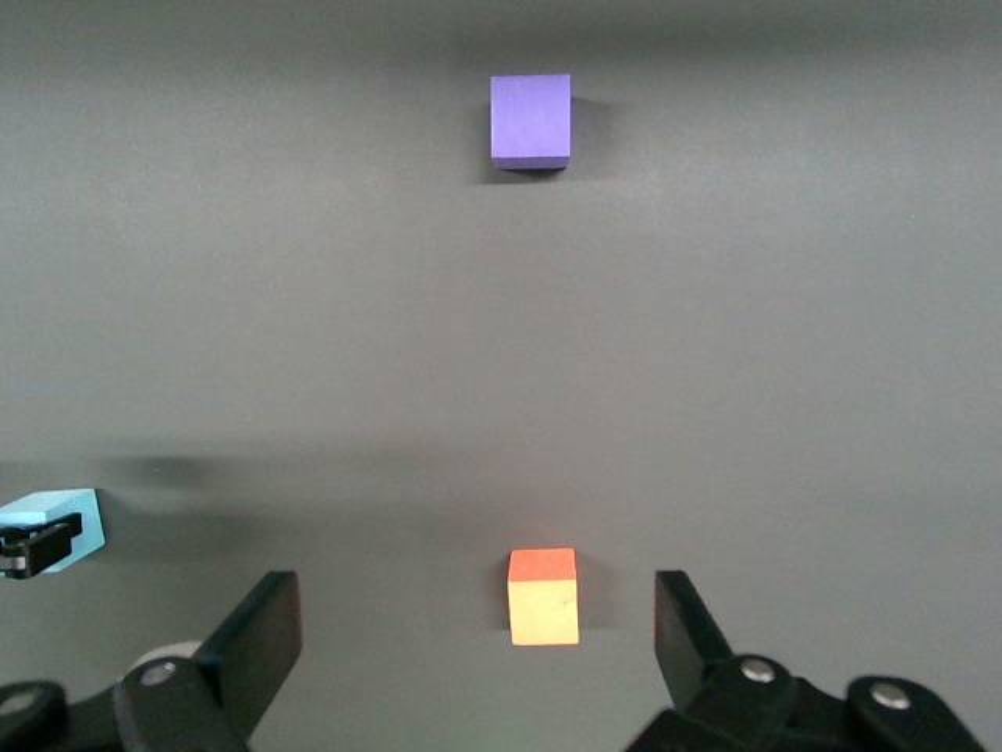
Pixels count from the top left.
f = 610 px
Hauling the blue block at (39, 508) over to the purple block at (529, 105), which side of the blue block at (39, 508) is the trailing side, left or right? left
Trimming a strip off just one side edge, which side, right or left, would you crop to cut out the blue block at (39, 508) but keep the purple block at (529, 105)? left
